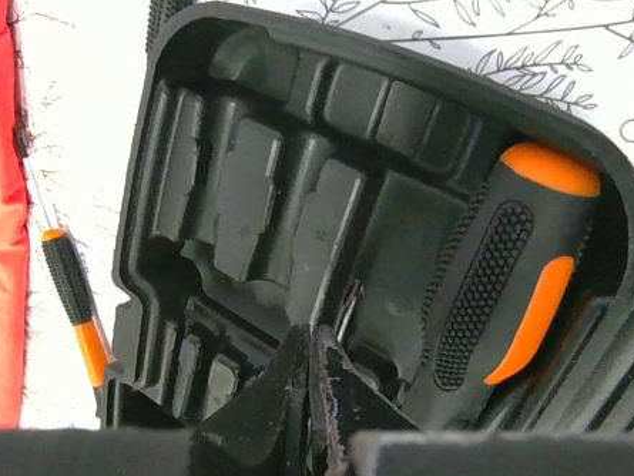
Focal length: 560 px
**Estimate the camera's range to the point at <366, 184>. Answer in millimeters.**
151 millimeters

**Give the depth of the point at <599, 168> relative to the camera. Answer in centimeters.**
11.5 centimeters

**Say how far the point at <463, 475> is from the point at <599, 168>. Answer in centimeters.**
10.1 centimeters

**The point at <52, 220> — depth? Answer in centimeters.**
26.7 centimeters

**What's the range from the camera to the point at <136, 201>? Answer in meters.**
0.185 meters

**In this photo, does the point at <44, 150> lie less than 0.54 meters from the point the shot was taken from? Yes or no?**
Yes

